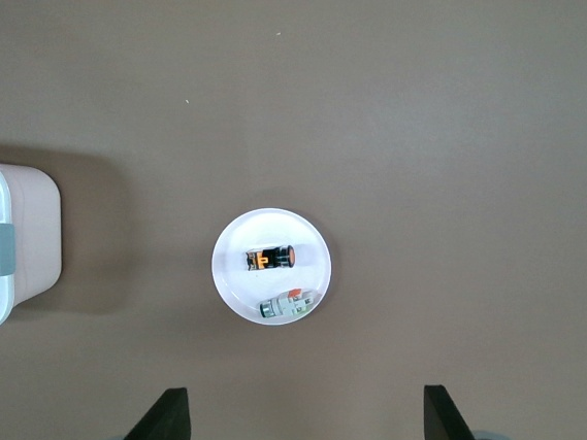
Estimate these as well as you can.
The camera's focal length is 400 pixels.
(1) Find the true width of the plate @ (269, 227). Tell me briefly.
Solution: Maybe 18.3 centimetres.
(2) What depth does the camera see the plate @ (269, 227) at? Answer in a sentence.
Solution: It's about 61.6 centimetres away.
